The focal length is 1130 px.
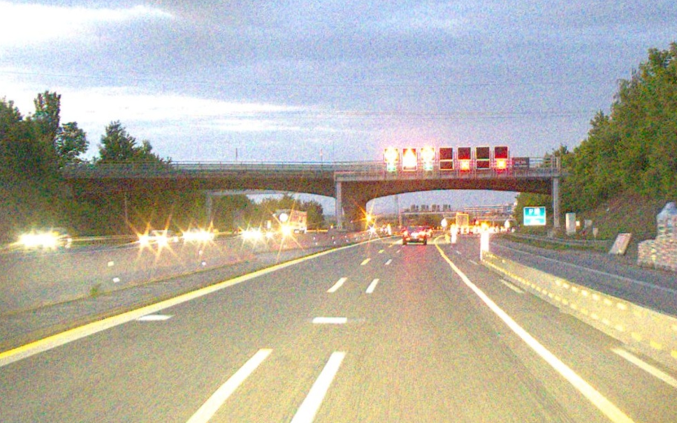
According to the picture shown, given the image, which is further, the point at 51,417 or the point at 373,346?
the point at 373,346

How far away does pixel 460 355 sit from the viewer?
13368 millimetres

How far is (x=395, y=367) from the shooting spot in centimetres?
1212

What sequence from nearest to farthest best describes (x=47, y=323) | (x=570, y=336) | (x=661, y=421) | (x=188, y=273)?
(x=661, y=421), (x=570, y=336), (x=47, y=323), (x=188, y=273)

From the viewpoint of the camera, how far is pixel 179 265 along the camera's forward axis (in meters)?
31.0

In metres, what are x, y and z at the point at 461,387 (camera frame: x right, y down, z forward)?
(1.17, 1.59, 10.67)

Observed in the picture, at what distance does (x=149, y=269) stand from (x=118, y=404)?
1795 centimetres

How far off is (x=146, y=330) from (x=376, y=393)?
6853 millimetres

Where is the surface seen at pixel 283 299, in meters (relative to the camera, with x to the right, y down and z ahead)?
(-1.13, 1.72, 23.24)

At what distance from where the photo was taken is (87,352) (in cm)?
1377

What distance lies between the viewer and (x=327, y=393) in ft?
34.2

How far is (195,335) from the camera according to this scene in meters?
15.7

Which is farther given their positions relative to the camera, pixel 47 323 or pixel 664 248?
pixel 664 248

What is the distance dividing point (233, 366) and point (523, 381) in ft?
10.6

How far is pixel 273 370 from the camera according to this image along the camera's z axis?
1197 centimetres

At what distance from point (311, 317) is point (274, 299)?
15.4 ft

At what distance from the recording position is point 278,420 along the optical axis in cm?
892

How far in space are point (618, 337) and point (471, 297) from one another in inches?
360

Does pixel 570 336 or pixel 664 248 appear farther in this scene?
pixel 664 248

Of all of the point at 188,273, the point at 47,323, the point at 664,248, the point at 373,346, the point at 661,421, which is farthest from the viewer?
the point at 664,248

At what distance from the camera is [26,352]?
13577 mm

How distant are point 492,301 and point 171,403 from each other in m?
13.7

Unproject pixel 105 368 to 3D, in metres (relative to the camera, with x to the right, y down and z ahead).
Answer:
(-2.43, 1.57, 12.01)
